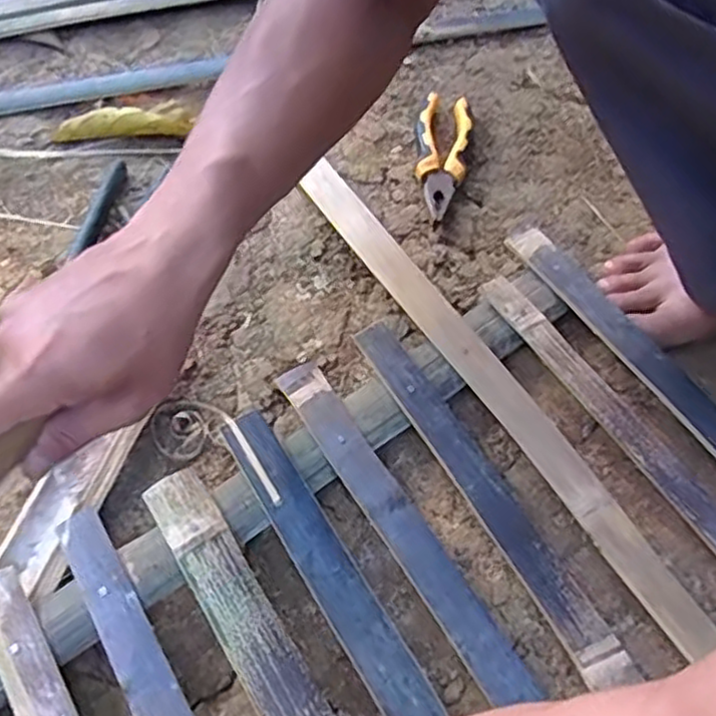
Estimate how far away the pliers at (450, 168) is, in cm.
61.9
